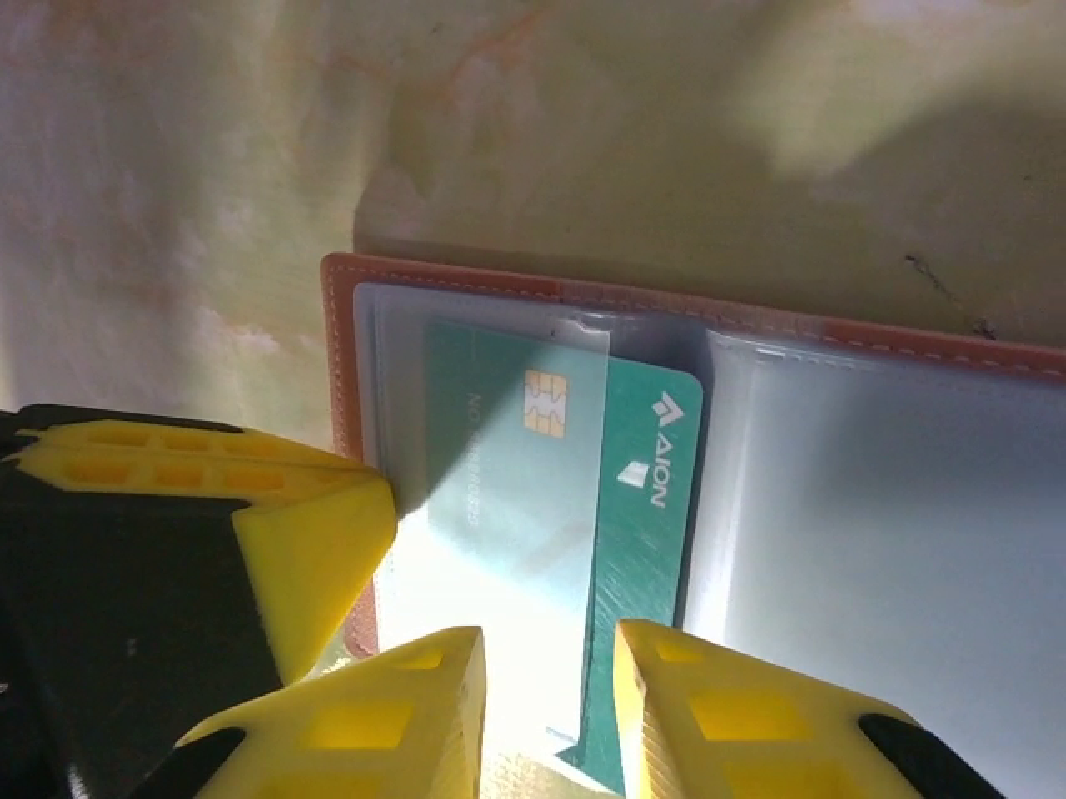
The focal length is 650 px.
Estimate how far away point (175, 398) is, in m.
0.199
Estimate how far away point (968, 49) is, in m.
0.077
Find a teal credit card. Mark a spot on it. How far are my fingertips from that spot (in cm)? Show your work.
Where the fingertips would meet: pixel (549, 654), depth ~ 9.3 cm
Teal credit card: pixel (653, 408), depth ~ 10.3 cm
Forward = object depth - fingertip depth = 10.3 - 9.3 = 1.0 cm
Right of the fingertips ~ 1.7 cm
Down from the fingertips ~ -3.5 cm
Straight-line distance = sqrt(forward**2 + right**2 + down**2) = sqrt(1.0**2 + 1.7**2 + (-3.5)**2) = 4.0 cm
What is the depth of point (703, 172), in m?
0.097
